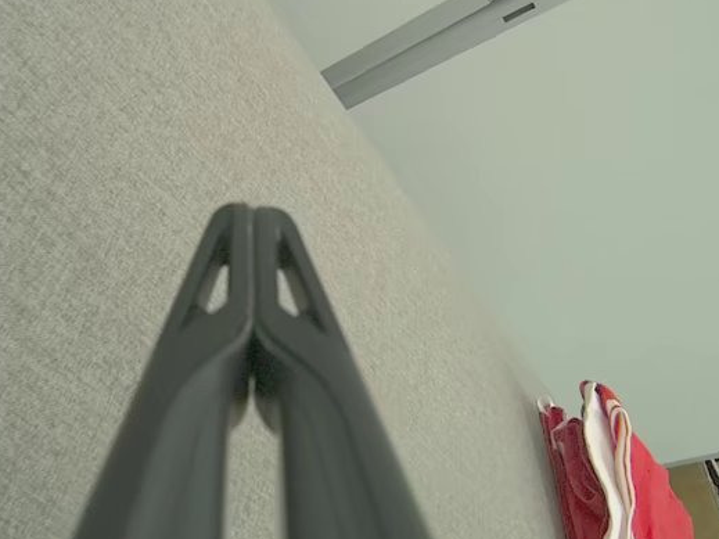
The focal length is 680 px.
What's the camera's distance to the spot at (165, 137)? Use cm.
Maybe 25.1 cm.

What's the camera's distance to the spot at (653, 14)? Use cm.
Maybe 76.5 cm.

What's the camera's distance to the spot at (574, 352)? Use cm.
Maybe 114.8 cm.

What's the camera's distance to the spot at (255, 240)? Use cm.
Maybe 9.1 cm.

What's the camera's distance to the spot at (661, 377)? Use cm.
Maybe 118.9 cm.

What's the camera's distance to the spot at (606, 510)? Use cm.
Maybe 50.8 cm.

